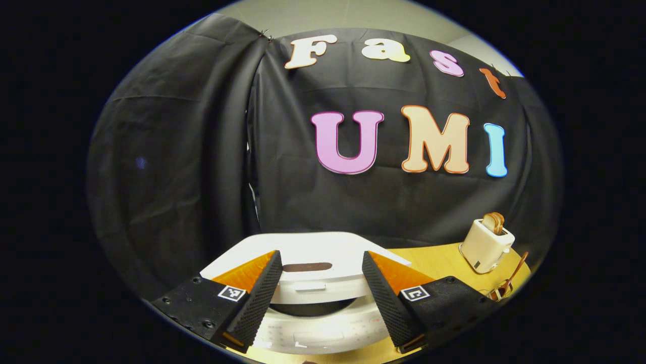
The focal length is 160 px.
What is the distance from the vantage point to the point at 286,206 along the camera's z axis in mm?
733

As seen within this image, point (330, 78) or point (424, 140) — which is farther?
point (330, 78)

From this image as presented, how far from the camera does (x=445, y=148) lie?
0.480 m

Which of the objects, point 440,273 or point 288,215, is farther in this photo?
point 288,215

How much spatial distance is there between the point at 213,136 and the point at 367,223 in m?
0.748

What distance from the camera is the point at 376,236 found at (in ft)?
2.215

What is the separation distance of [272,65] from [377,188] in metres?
0.876

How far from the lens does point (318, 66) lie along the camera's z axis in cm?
56.7

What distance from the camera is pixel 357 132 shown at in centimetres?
59.7

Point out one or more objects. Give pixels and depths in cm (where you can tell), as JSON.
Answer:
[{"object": "cooker", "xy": [318, 323]}, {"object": "table", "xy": [439, 262], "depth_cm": 38.2}]

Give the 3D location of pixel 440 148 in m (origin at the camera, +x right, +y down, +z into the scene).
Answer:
(0.455, -0.156, 0.486)

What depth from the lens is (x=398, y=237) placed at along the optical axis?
0.649 metres

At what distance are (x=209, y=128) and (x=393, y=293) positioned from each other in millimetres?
663

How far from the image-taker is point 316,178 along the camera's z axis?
68.3 centimetres

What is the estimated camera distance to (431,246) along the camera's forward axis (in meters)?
0.485

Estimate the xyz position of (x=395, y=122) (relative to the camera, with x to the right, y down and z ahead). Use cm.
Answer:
(28.1, -26.8, 52.8)

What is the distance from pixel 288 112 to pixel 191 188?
541 mm
